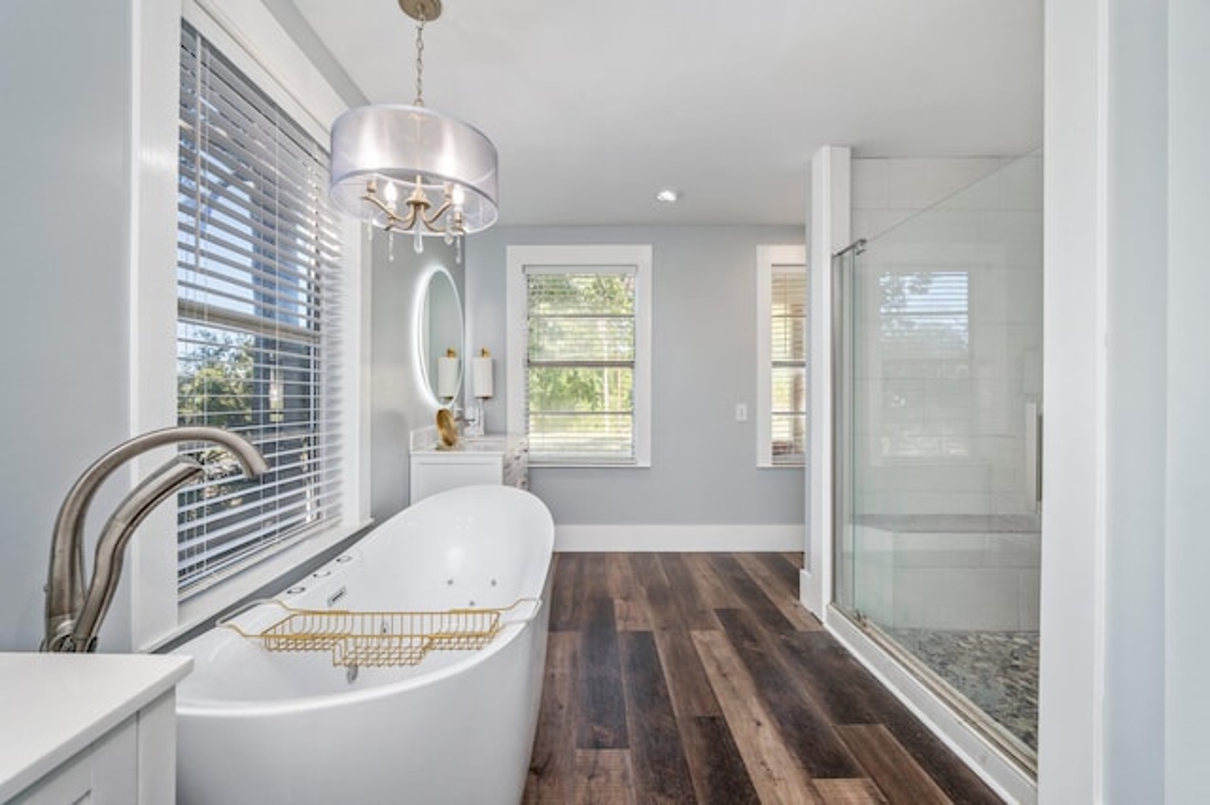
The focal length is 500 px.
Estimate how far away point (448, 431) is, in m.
2.71
